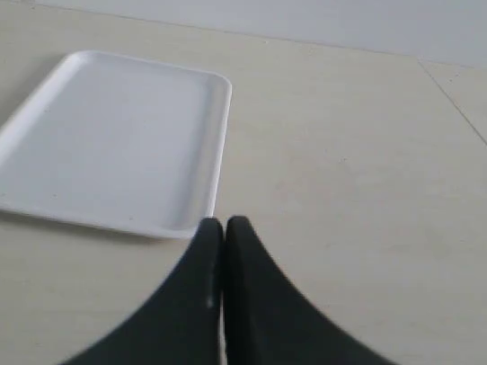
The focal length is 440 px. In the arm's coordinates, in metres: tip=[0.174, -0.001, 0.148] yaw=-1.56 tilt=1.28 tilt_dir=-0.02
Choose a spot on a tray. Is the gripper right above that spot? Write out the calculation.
Tray: at (105, 140)
Going straight down, the gripper lands: below the picture
Error right in the picture: about -0.089 m
Error up in the picture: about 0.248 m
Picture right, in the arm's axes = (cos(yaw), sin(yaw)) = (cos(-1.56), sin(-1.56)) = (0.011, -1.000)
Picture up, in the arm's axes = (-sin(yaw), cos(yaw)) = (1.000, 0.011)
Move = error right * picture right + error up * picture up = -0.089 * (0.011, -1.000) + 0.248 * (1.000, 0.011) = (0.247, 0.092) m
Target = tip + move = (0.174, -0.001) + (0.247, 0.092) = (0.421, 0.091) m
Distance to move = sqrt(0.247^2 + 0.092^2) = 0.264 m
Lined up (within 0.02 m)? 0.264 >= 0.02, so no
